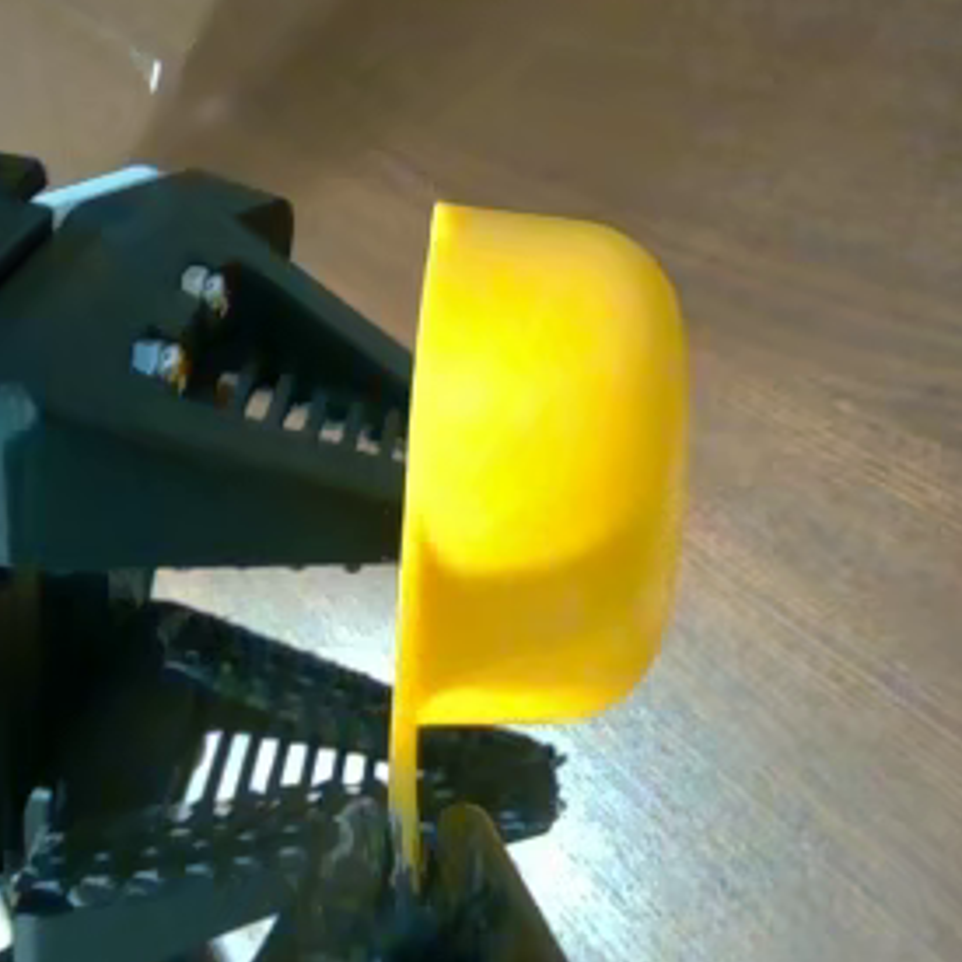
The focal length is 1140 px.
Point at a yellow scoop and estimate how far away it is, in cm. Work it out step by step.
Position in the image: (550, 351)
Endpoints: (406, 533), (675, 548)
Span in the image = √((675 - 406)² + (548 - 533)²) = 269 px
True span ≈ 2.4 cm
Distance = focal length × true span / span in the image = 1140 × 2.4 / 269 = 10.2 cm
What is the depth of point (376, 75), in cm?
60.8
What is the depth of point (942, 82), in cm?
34.6
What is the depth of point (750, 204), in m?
0.39
